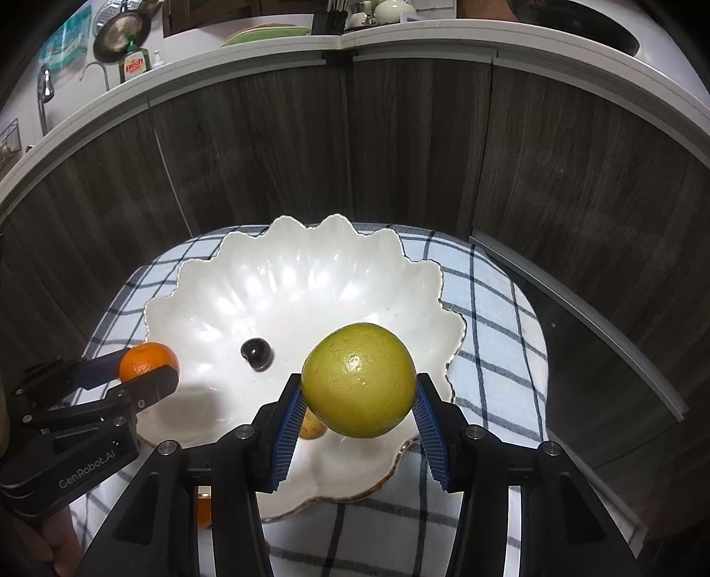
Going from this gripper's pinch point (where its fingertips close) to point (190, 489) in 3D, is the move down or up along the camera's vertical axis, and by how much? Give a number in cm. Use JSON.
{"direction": "down", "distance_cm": 1.7}

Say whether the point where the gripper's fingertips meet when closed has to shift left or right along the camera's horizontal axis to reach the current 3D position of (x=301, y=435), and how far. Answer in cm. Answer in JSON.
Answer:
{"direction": "left", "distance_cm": 4.4}

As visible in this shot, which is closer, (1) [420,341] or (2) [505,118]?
(1) [420,341]

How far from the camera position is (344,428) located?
9.4 cm

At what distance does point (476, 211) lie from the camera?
441 millimetres

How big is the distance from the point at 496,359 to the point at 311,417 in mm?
172

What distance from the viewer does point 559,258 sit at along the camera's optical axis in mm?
345

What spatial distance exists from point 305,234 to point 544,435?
12.12 inches

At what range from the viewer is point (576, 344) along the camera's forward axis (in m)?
0.369

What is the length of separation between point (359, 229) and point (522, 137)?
0.952 ft

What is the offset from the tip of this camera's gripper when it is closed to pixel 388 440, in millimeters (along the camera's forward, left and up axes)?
(31, -17, -50)

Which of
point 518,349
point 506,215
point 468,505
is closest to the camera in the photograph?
point 468,505

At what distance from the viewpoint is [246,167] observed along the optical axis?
50.4 centimetres

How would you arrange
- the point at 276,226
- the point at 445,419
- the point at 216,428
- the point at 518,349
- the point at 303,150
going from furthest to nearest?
the point at 303,150 → the point at 276,226 → the point at 518,349 → the point at 216,428 → the point at 445,419

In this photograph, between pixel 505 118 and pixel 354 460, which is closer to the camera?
pixel 354 460

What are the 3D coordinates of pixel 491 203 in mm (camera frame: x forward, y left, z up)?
(405, -227, 175)

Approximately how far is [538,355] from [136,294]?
53.2 centimetres

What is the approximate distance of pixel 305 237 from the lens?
289 mm

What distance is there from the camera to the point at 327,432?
192mm

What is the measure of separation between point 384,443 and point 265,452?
0.364 ft

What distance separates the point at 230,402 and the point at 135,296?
268 millimetres

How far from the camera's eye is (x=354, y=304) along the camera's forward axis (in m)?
0.275

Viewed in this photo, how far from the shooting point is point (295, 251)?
11.50 inches

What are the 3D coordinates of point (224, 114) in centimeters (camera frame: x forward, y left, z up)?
(39.7, 26.8, 38.0)

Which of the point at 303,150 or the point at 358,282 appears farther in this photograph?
the point at 303,150

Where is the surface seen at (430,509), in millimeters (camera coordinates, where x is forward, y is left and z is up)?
(149, -50, -145)

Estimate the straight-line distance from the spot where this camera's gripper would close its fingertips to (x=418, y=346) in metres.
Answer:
0.099
